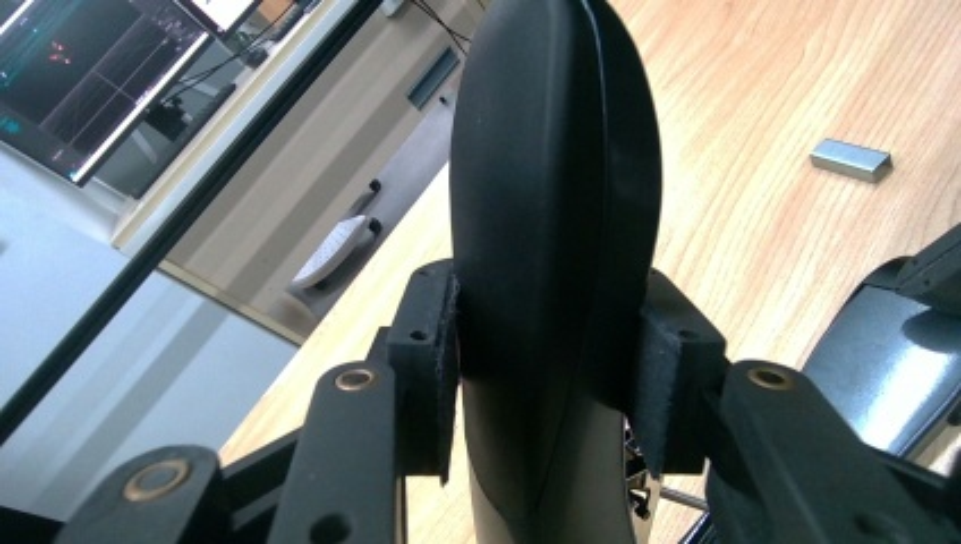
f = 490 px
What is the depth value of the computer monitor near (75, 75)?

It's about 1.390 m away.

